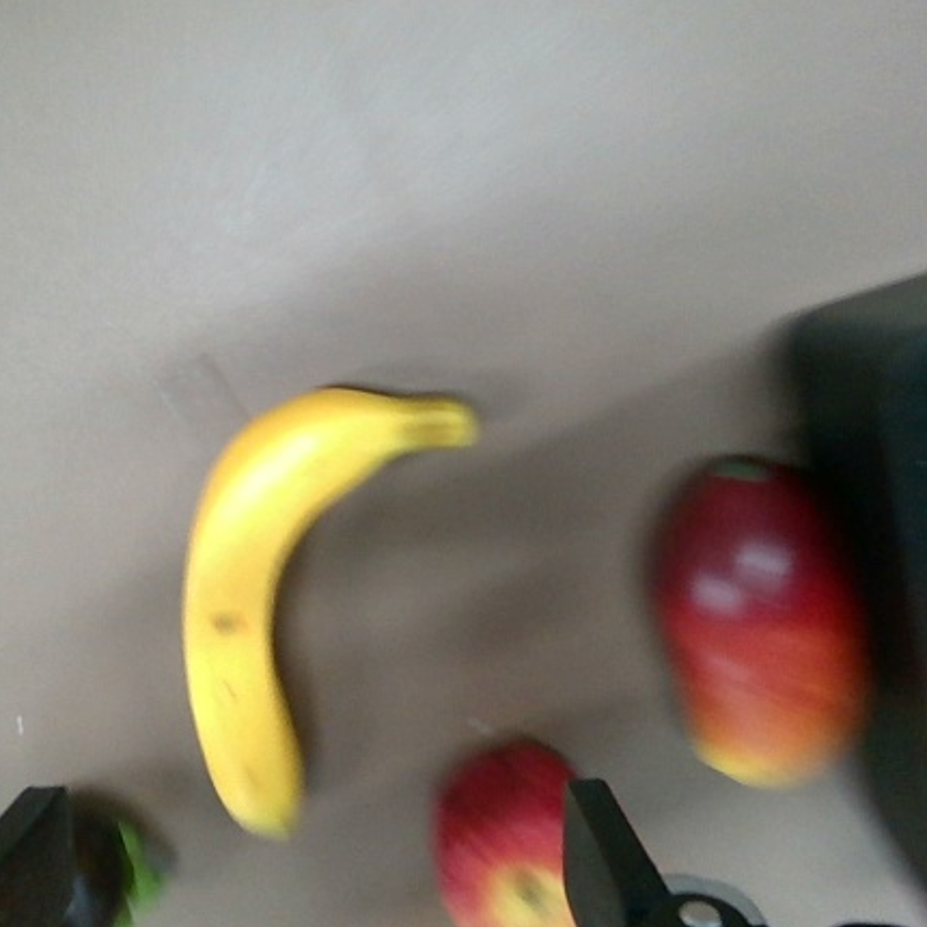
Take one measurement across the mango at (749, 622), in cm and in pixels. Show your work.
Actual size ≈ 6.4 cm
Opposite edges: (665, 650), (853, 589)
Size in the image = √((853 - 665)² + (650 - 589)²) = 198 px
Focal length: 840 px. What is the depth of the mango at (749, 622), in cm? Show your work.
Distance = focal length × actual size / size in the image = 840 × 6.4 / 198 = 27.2 cm
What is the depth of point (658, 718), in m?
0.343
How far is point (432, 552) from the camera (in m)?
0.323
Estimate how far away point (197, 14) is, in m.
0.269
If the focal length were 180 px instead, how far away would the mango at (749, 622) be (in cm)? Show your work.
Distance = focal length × actual size / size in the image = 180 × 6.4 / 198 = 5.8 cm
